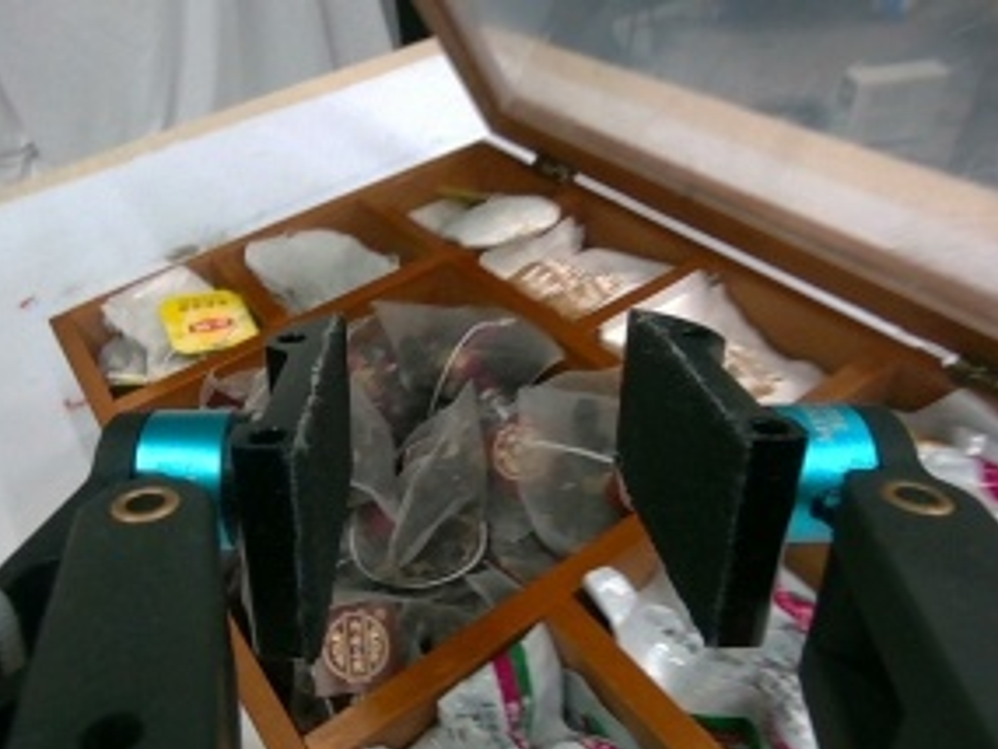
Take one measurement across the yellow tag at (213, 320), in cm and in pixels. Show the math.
True size ≈ 2.7 cm
Opposite edges: (167, 327), (250, 316)
Apparent size = √((250 - 167)² + (327 - 316)²) = 84 px
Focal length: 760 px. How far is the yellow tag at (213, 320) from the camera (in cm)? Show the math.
Depth = focal length × true size / apparent size = 760 × 2.7 / 84 = 24.4 cm
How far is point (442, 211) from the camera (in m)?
0.32
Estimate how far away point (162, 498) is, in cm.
7.5
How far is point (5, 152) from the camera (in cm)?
156.4
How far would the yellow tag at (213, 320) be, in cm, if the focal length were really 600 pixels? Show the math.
Depth = focal length × true size / apparent size = 600 × 2.7 / 84 = 19.3 cm
